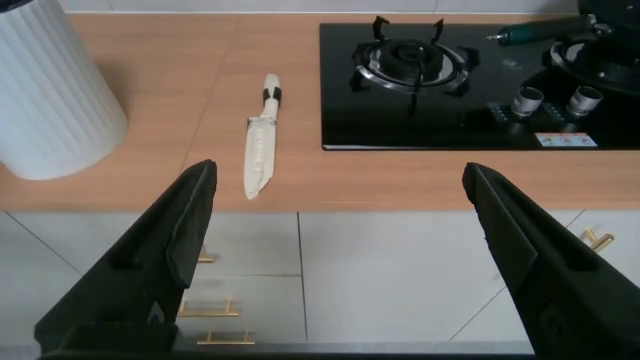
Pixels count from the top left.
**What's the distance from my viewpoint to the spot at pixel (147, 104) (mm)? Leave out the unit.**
510

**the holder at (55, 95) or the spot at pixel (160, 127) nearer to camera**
holder at (55, 95)

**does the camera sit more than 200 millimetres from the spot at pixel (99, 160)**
Yep

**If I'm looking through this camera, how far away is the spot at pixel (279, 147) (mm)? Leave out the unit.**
451

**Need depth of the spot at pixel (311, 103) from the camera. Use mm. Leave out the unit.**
504

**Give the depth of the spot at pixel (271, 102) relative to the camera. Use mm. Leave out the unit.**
481

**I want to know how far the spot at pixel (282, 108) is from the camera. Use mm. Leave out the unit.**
495

